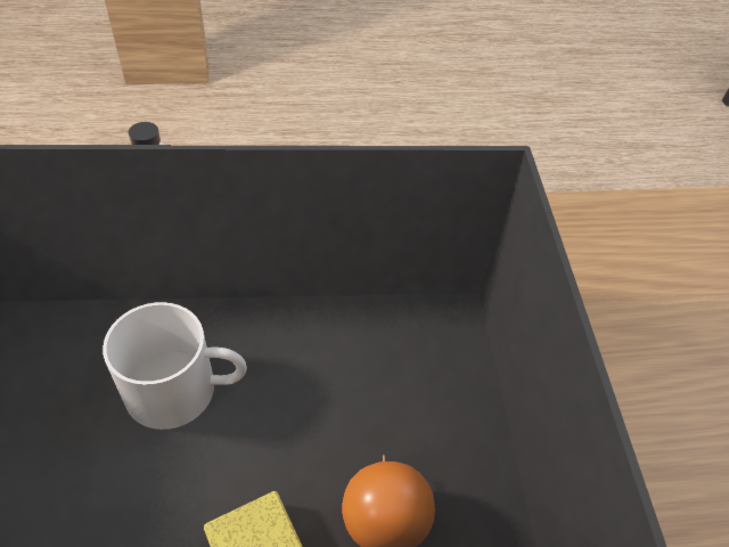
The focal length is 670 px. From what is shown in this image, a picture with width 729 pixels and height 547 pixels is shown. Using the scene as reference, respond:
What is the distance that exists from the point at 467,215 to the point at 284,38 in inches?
69.77

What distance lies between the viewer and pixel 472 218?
2.245 ft

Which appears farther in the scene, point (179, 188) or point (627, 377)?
point (627, 377)

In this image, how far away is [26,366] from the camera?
68.7 cm

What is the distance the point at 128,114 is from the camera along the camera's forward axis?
194.6 centimetres

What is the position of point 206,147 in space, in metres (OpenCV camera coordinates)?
(-0.140, -0.112, 0.593)

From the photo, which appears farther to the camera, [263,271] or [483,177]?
[263,271]

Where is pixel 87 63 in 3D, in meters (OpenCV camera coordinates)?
(-0.870, -0.659, 2.092)

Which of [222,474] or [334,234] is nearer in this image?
[222,474]

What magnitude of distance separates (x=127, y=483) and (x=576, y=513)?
1.302 ft

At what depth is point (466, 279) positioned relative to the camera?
0.763m

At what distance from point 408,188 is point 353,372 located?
20.4cm

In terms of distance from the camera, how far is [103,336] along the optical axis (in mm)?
716

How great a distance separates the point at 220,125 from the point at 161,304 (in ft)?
4.577

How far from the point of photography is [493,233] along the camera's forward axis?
0.704 metres

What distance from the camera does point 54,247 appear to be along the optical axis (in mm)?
676

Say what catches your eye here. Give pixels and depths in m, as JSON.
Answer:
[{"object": "mug", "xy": [160, 356], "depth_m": 0.700}]

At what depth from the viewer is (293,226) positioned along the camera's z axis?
675 mm
